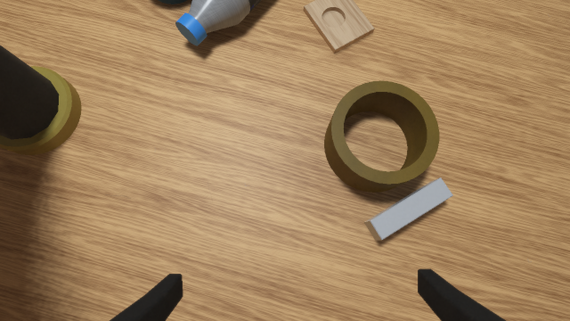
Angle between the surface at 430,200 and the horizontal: 0 degrees
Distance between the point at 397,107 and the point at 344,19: 5.0 in
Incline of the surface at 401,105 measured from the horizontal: 90 degrees
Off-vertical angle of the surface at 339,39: 90 degrees
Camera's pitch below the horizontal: 76 degrees
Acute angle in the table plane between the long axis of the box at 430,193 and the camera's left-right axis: 30 degrees
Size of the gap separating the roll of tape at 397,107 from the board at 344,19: 2.5 in
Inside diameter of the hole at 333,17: 1.0 in
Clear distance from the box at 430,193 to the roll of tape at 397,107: 0.5 in
